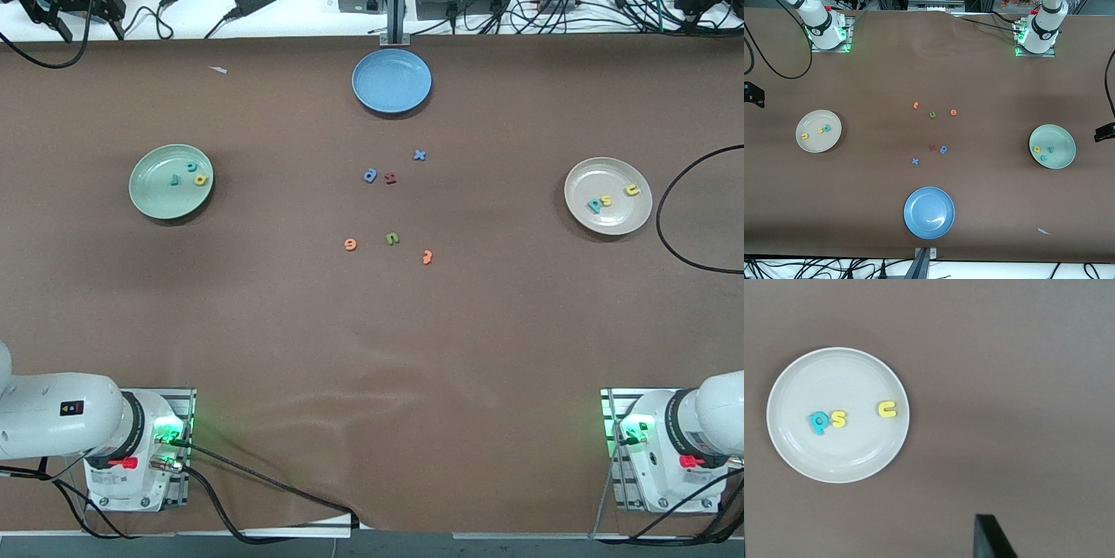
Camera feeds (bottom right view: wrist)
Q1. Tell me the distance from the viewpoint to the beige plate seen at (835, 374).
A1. about 54.3 centimeters

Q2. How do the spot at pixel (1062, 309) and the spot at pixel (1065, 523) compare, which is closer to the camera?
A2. the spot at pixel (1062, 309)

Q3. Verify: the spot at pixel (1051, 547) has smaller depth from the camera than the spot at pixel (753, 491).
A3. nope

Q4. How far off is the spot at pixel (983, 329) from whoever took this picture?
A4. about 56.4 centimeters

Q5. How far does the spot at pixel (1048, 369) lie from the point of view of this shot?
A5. about 59.9 centimeters

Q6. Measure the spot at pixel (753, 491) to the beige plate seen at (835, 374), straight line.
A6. about 22.1 centimeters

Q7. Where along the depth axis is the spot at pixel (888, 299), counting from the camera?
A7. about 52.9 centimeters

